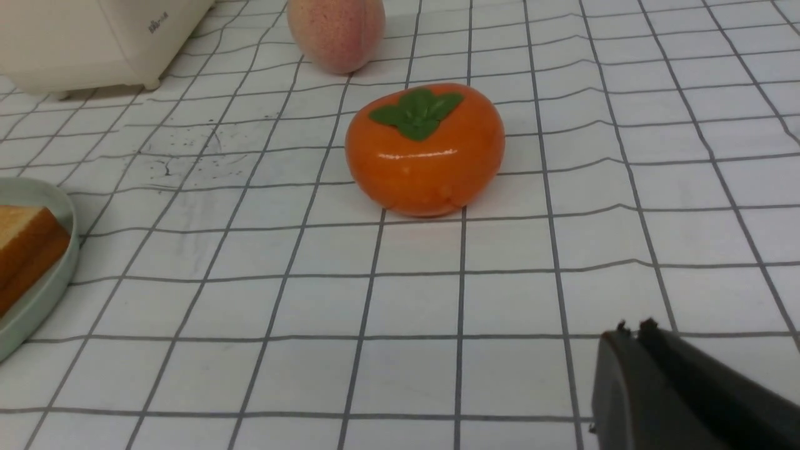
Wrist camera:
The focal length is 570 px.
- the persimmon grip opening: 3 in
